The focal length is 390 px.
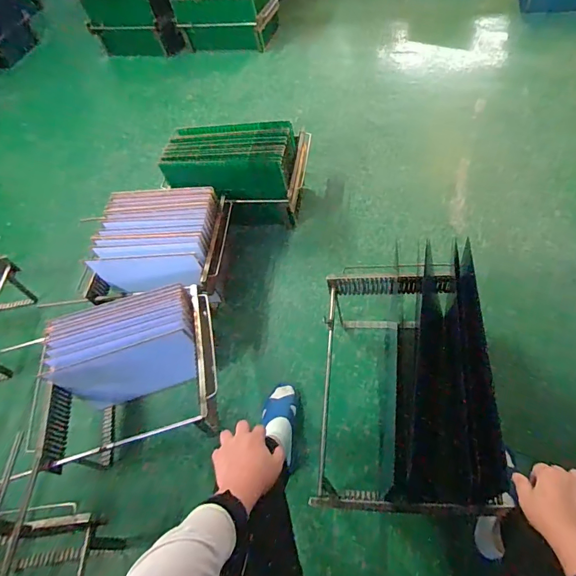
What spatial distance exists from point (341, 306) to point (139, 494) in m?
0.860

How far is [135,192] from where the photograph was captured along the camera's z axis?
1.587 m

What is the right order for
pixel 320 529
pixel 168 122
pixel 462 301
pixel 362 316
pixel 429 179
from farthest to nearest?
pixel 168 122 → pixel 429 179 → pixel 362 316 → pixel 320 529 → pixel 462 301

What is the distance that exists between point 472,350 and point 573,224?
113.7 cm

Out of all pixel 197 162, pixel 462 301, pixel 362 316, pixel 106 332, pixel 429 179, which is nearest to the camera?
pixel 462 301

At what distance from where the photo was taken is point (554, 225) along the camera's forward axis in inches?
60.54

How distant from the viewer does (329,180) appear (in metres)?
1.885

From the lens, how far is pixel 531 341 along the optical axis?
1348 mm

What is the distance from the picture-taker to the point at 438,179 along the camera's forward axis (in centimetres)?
181.8

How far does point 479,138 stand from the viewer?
196.7 centimetres

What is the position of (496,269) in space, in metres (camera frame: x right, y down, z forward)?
(0.832, -0.077, 1.492)

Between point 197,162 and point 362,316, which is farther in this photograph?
point 197,162

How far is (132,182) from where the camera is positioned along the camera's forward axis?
2.523m

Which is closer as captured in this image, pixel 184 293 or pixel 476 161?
pixel 184 293

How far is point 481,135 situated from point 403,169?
500mm

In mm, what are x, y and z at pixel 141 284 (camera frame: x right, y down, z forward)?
(-547, -24, 1567)

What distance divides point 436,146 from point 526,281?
935mm

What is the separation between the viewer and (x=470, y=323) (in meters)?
0.846

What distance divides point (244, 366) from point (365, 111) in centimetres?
168.1

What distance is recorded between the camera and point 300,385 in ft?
4.265

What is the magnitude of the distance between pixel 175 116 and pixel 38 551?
7.715 feet

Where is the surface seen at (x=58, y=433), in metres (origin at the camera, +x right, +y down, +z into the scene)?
(-0.625, 0.396, 1.196)

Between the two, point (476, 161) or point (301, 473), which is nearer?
point (301, 473)
